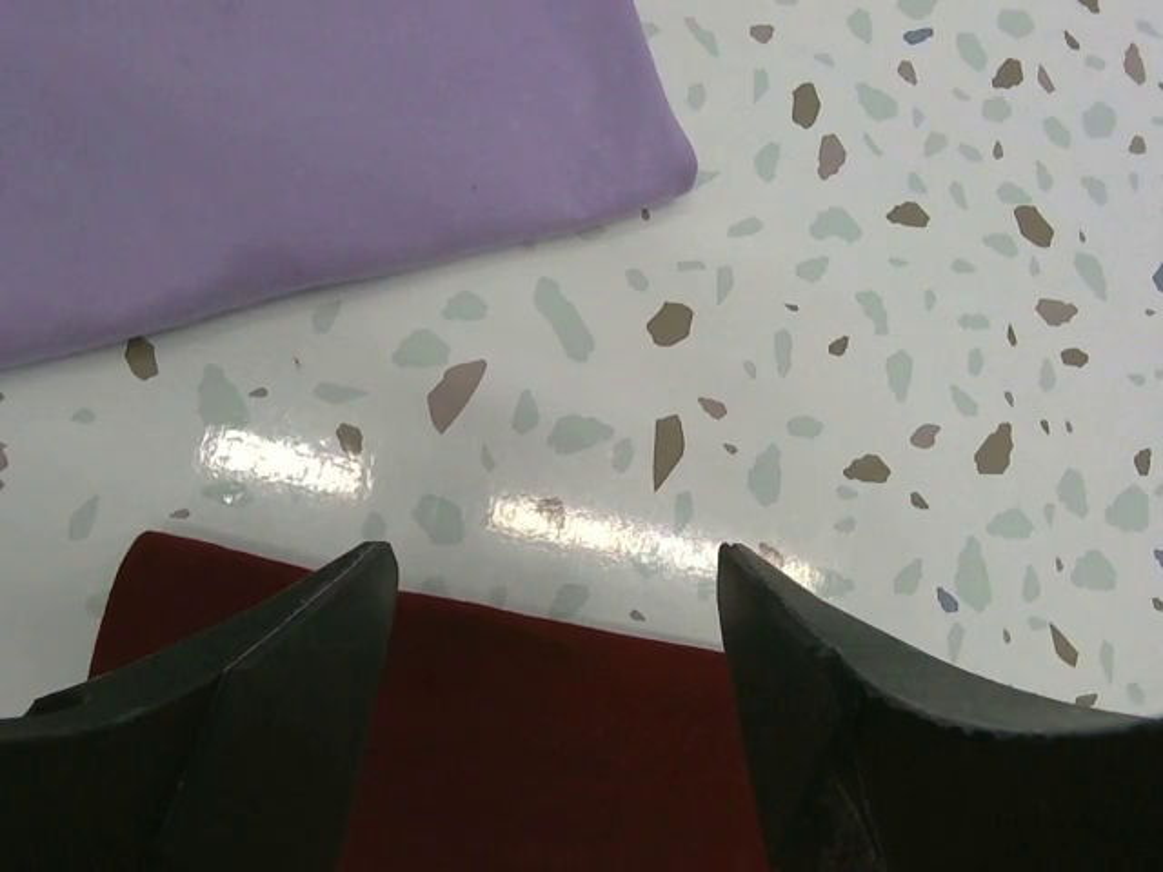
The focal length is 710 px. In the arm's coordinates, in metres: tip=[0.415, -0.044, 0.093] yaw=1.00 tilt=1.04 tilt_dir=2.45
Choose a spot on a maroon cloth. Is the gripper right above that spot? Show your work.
Maroon cloth: at (538, 743)
Spot straight below the gripper: (511, 565)
Offset right in the picture ≈ 0.010 m
Offset up in the picture ≈ -0.054 m
Picture right, in the arm's axes = (cos(yaw), sin(yaw)) = (cos(1.00), sin(1.00)) = (0.540, 0.841)
Picture up, in the arm's axes = (-sin(yaw), cos(yaw)) = (-0.841, 0.540)
Move = offset right × picture right + offset up × picture up = 0.010 × (0.540, 0.841) + (-0.054) × (-0.841, 0.540) = (0.051, -0.021) m
Goal = tip + move = (0.415, -0.044) + (0.051, -0.021) = (0.466, -0.065) m
Length of the move = √(0.051² + (-0.021)²) = 0.055 m
Lined up (within 0.02 m)? 0.055 ≥ 0.02, so no
